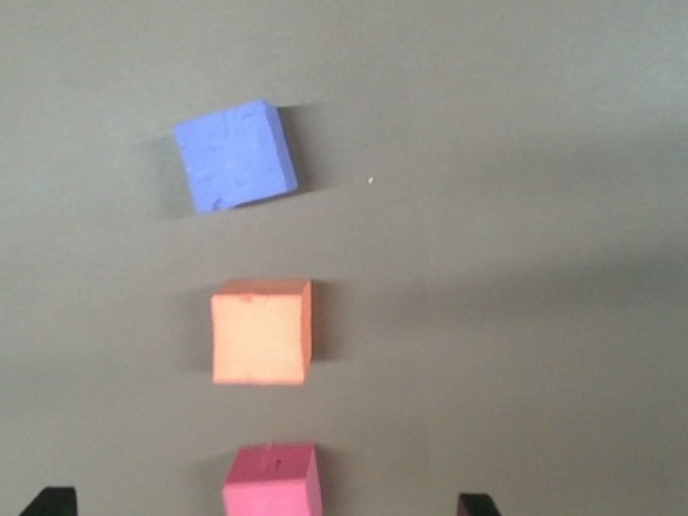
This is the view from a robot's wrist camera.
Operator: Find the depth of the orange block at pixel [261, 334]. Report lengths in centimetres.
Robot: 42.4 cm
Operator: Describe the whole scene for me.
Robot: Three coloured foam-like blocks sit in a rough column on a plain grey surface: blue at the top, orange in the middle and pink at the bottom, partly cut off by the frame. Two dark gripper tips poke in along the bottom edge. The right side of the surface is mostly empty apart from soft shadows and a tiny pale speck nearer the middle.
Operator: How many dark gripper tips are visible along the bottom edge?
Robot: There are two dark gripper tips.
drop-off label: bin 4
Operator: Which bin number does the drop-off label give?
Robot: Bin 4.
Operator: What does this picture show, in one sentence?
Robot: A wrist-camera view of a few coloured blocks on a grey surface, with the dark tips of a gripper at the bottom edge.
